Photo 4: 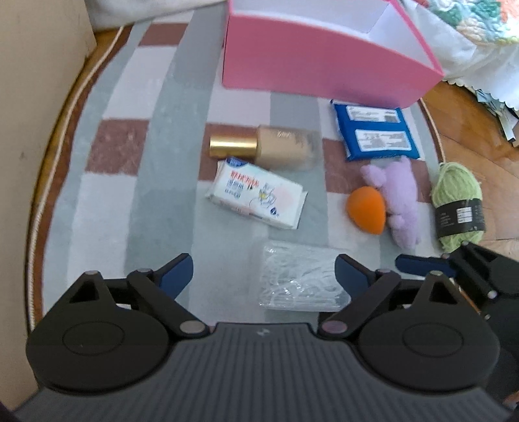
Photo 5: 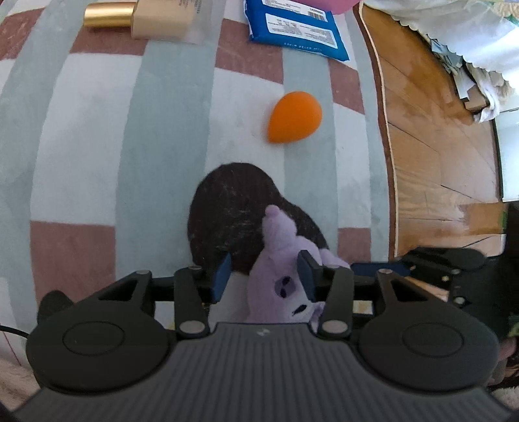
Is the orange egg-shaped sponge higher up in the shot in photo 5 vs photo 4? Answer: Yes
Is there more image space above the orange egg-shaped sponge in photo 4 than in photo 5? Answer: Yes
